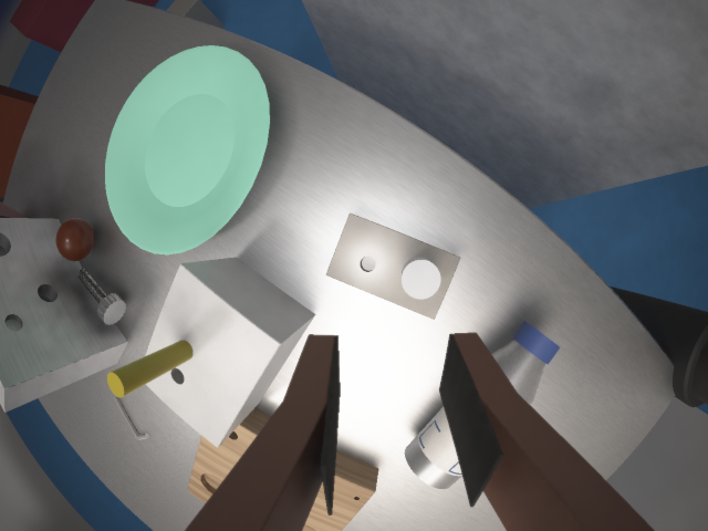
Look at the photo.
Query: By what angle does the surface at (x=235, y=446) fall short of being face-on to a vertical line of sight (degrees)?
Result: 0
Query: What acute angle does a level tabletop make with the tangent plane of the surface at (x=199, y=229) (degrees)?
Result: 31
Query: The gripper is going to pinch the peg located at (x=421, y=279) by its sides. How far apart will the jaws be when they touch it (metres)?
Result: 0.021
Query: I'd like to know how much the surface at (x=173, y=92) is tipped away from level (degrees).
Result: 26
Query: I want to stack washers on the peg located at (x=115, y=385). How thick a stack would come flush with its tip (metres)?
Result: 0.055
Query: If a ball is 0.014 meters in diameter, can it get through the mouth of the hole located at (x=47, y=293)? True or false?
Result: True
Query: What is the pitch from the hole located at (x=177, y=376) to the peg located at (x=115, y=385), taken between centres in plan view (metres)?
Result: 0.021
